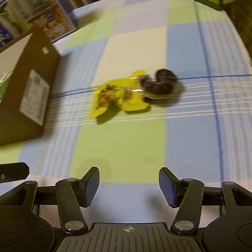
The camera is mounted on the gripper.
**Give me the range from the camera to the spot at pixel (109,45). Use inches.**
Depth: 16.2 in.

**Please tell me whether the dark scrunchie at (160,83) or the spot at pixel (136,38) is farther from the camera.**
Probably the spot at pixel (136,38).

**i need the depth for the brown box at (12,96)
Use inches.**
The depth is 10.9 in.

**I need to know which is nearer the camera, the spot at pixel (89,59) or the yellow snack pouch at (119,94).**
The yellow snack pouch at (119,94) is the nearer one.

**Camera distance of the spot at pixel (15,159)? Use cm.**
Roughly 34.3 cm from the viewpoint.

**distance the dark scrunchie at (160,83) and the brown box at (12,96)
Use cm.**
It comes to 24.5 cm.

